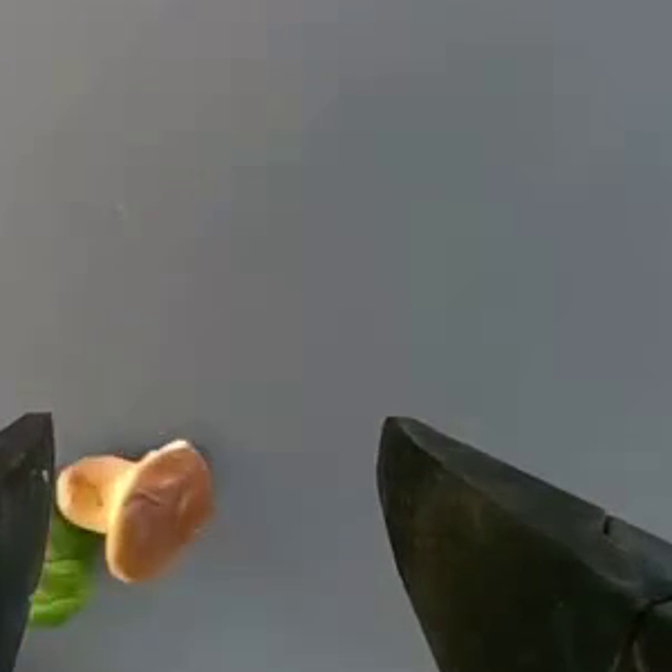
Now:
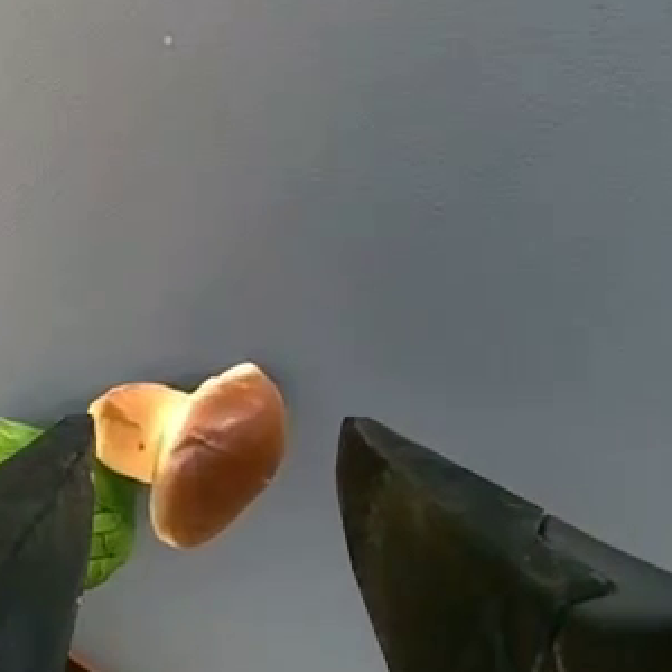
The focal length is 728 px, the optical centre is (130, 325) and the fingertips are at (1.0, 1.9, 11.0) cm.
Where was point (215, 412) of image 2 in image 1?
[155, 475]
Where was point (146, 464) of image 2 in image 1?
[103, 518]
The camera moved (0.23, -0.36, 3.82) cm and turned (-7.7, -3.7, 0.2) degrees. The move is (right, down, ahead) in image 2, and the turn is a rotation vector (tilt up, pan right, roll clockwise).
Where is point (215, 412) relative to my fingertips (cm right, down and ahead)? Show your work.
In image 1: (155, 475)
Lens distortion: small
Without the rotation = (155, 475) rotated by (7.7, 3.7, -0.2) degrees = (202, 375)
Shift in y = 375 - 412 = -37 px
Pixels from centre = 375 - 325 = 50 px
Depth = (focal length * move down - pixels from centre * move ahead) / shift = (728 * (-0.36) - 50 * 3.82) / (-37) = (-262.08 - 191) / (-37) = -453.08 / (-37) = 12.2 cm
Right of the camera = (x - centre x) * depth / focal length = (215 - 130) * 12.2 / 728 = 1.4 cm
Down from the camera = (y - centre y) * depth / focal length = (412 - 325) * 12.2 / 728 = 1.5 cm
From the fingertips = (right, down, depth) - fingertips = (1.4, 1.5, 12.2) - (1.0, 1.9, 11.0) = (0.4, -0.4, 1.2) cm
If I closed now, would that point be between the fingertips? maybe
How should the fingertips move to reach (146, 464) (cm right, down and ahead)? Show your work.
In image 1: (103, 518)
Lens distortion: small
Without the rotation = (103, 518) rotated by (7.7, 3.7, -0.2) degrees = (151, 416)
Shift in y = 416 - 464 = -48 px
Pixels from centre = 416 - 325 = 91 px
Depth = (focal length * move down - pixels from centre * move ahead) / shift = (728 * (-0.36) - 91 * 3.82) / (-48) = (-262.08 - 347.62) / (-48) = -609.7 / (-48) = 12.7 cm
Right of the camera = (x - centre x) * depth / focal length = (146 - 130) * 12.7 / 728 = 0.3 cm
Down from the camera = (y - centre y) * depth / focal length = (464 - 325) * 12.7 / 728 = 2.4 cm
From the fingertips = (right, down, depth) - fingertips = (0.3, 2.4, 12.7) - (1.0, 1.9, 11.0) = (-0.7, 0.5, 1.7) cm
If I closed now, would that point be between the fingertips? maybe
